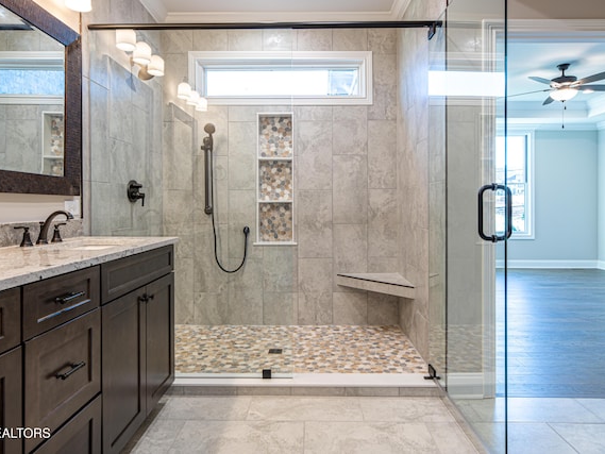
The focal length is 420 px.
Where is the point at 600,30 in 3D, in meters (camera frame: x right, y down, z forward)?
(1.76, -1.16, 2.52)

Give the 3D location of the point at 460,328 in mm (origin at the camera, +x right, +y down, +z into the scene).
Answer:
(831, 531, 2229)

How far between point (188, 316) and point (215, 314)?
184 millimetres

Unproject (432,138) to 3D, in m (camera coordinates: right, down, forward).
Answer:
(0.83, -0.57, 2.73)

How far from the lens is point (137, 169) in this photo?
9.47 ft

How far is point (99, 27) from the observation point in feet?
8.32

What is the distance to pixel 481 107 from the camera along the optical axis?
192 cm

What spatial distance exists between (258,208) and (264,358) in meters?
1.01

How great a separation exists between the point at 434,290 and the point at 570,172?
22.0 feet

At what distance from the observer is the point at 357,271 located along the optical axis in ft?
13.3

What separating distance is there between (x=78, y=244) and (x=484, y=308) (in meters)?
1.99

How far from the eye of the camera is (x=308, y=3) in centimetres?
370

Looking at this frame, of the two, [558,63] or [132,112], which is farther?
[558,63]

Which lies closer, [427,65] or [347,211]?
[427,65]

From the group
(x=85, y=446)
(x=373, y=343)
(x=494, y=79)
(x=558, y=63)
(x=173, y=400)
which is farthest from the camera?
(x=558, y=63)

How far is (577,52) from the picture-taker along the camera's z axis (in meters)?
4.83

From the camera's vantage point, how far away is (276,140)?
3056 mm

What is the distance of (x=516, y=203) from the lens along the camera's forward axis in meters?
7.83

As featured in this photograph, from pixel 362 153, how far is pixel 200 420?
8.94 feet

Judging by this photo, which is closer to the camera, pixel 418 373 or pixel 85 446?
pixel 85 446

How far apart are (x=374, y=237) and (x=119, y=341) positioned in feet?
9.13

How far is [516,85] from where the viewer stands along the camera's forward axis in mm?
6072

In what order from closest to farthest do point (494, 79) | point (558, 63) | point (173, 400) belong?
point (494, 79)
point (173, 400)
point (558, 63)
